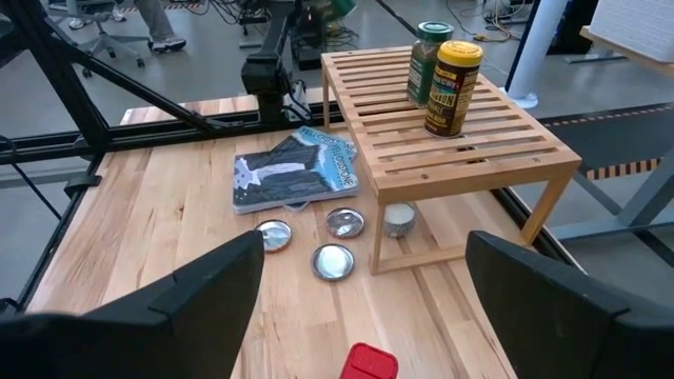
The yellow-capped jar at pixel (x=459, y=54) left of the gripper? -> No.
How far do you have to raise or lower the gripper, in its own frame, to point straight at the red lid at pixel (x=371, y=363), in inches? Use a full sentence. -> In the gripper's own frame, the vertical correction needed to align with the red lid at pixel (x=371, y=363) is 8.2 inches down.
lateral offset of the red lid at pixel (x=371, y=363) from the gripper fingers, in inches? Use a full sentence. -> The off-center distance of the red lid at pixel (x=371, y=363) from the gripper centerline is 0.9 inches right.
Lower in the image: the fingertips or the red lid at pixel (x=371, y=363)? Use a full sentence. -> In the image, the red lid at pixel (x=371, y=363) appears lower than the fingertips.
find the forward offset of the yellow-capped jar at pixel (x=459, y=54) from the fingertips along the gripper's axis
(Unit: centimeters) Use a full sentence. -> The forward distance from the fingertips along the gripper's pointing direction to the yellow-capped jar at pixel (x=459, y=54) is 30.7 centimeters.
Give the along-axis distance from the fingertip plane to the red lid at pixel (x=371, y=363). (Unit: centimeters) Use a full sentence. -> Counting only the direction the gripper points, the red lid at pixel (x=371, y=363) is ahead of the jaw tips by 14.3 centimeters.
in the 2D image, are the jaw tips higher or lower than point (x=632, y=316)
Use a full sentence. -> The jaw tips are higher in the 2D image.
